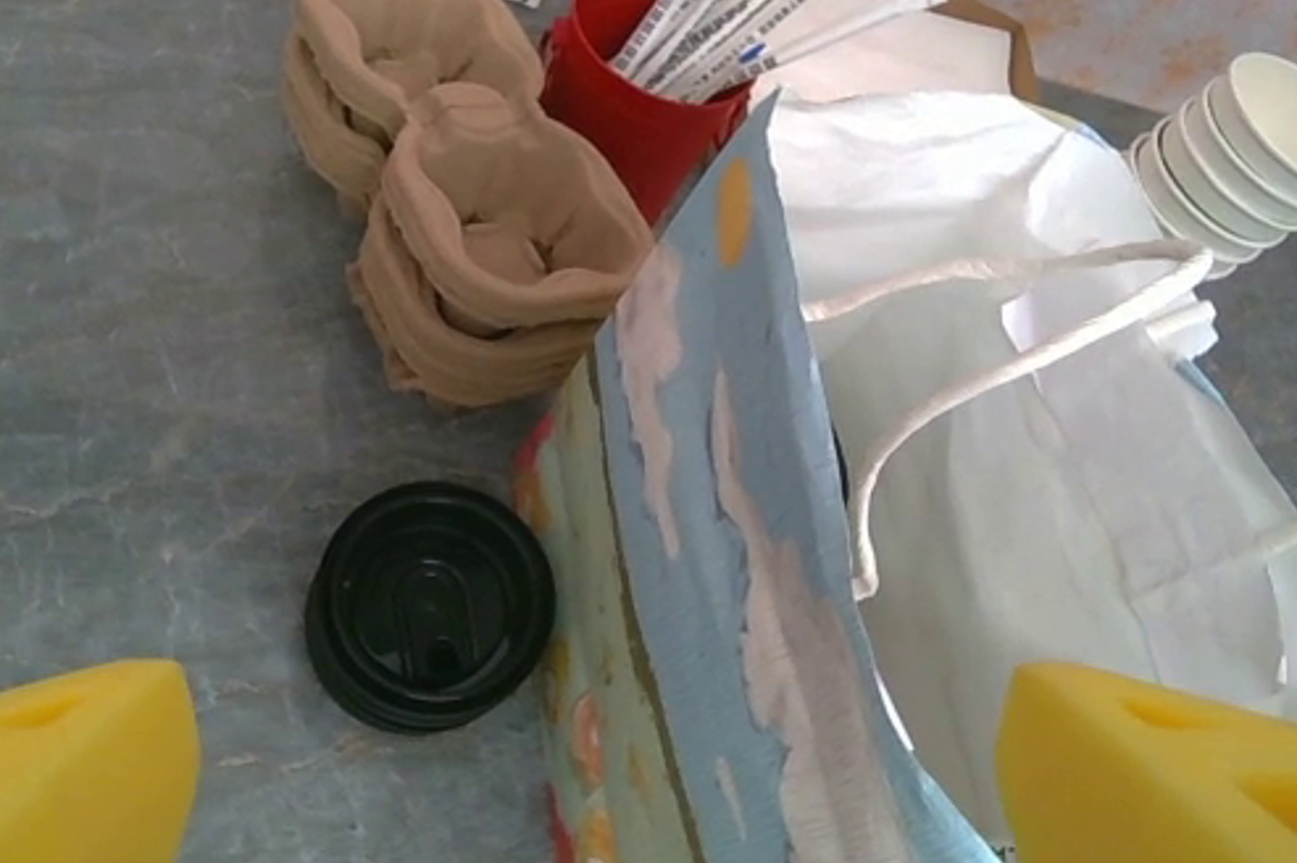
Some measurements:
Prompt: Which way should the camera turn, left or right, for the bag located at (x=1064, y=498) to still be visible after whatever is at the centre of the current view has left the frame?
Response: right

Prompt: To centre the bag located at (x=1064, y=498) in a zoomed-in view, which direction should the view window pan, left or right?
Response: right

